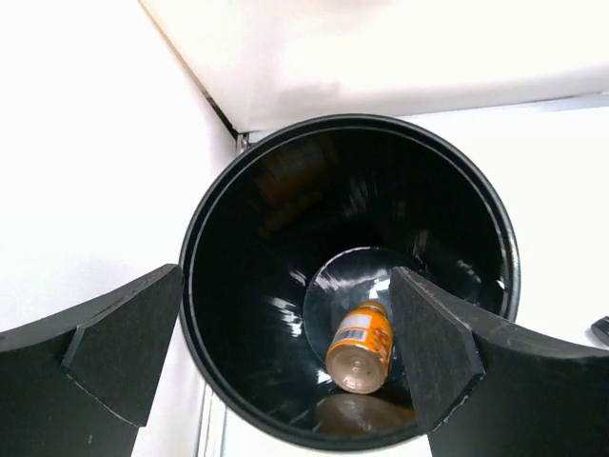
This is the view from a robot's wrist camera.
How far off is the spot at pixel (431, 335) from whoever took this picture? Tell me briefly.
The depth of the spot at pixel (431, 335) is 10.3 cm.
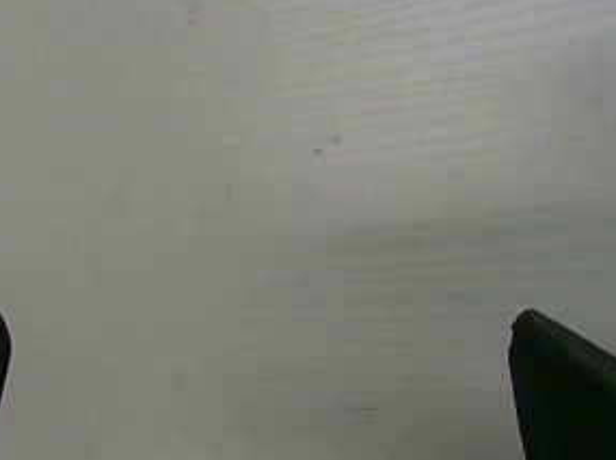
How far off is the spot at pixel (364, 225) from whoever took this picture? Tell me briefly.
The depth of the spot at pixel (364, 225) is 24.7 cm.
